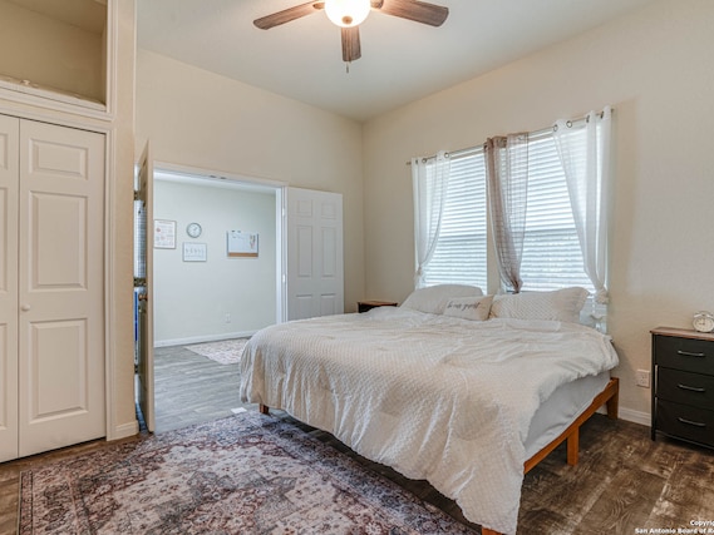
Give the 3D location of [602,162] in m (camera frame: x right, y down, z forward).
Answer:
(1.84, -0.79, 3.01)

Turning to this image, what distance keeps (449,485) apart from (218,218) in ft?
17.9

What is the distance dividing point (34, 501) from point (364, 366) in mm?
1674

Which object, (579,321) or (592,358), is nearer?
(592,358)

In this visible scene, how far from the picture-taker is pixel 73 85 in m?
2.76

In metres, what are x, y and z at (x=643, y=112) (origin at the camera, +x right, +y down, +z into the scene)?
(2.04, -1.11, 2.87)

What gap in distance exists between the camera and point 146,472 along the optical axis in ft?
6.70

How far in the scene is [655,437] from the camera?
8.47 ft

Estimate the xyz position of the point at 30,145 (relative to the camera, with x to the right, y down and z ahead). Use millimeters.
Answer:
(-1900, -708, 2184)

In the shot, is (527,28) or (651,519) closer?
(651,519)

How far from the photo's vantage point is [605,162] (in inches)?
118

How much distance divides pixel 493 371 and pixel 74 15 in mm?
3584

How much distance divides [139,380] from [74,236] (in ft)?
3.91

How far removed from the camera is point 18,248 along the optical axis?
215cm

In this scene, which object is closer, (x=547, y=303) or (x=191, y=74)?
(x=547, y=303)

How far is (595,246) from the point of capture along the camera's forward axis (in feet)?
9.94

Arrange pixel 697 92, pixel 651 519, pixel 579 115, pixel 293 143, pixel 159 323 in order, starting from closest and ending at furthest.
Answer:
pixel 651 519, pixel 697 92, pixel 579 115, pixel 293 143, pixel 159 323

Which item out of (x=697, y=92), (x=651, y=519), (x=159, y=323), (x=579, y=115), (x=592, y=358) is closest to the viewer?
(x=651, y=519)

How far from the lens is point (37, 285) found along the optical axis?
7.24 feet

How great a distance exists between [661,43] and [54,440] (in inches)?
187

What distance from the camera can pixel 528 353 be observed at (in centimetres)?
211

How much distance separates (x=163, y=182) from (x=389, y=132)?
10.9 feet

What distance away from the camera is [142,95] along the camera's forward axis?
10.8 ft
